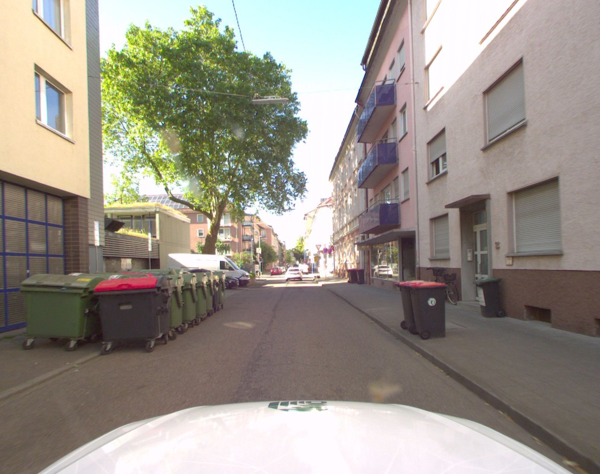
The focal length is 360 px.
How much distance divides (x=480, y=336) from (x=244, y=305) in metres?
9.98

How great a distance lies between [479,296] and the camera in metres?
8.73

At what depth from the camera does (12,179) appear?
28.7 feet

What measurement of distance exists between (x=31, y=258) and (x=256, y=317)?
20.7 feet

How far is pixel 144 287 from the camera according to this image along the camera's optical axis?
6.77 meters

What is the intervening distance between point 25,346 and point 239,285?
20.4 metres

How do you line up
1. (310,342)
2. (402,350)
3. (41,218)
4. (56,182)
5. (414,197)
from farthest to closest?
(414,197) → (41,218) → (56,182) → (310,342) → (402,350)

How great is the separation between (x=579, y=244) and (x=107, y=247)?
83.2ft

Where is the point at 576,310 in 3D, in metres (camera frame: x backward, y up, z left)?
(-6.45, -1.31, -4.94)

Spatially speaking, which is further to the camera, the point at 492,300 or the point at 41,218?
the point at 41,218

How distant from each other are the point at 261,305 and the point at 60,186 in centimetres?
807

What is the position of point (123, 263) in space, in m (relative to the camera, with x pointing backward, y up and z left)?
(-28.00, -2.15, 13.94)

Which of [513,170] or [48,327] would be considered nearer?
[48,327]

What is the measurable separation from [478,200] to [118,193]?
51374 millimetres

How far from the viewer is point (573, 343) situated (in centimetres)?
572

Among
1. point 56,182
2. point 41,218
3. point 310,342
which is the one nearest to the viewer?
point 310,342

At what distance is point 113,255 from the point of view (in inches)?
980

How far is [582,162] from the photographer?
6.37 m

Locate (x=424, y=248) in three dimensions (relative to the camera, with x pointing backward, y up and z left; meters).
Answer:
(-13.82, -0.47, -4.74)

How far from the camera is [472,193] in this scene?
1013 centimetres

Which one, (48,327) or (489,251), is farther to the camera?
(489,251)

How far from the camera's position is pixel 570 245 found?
21.7 ft

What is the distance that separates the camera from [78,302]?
678 cm
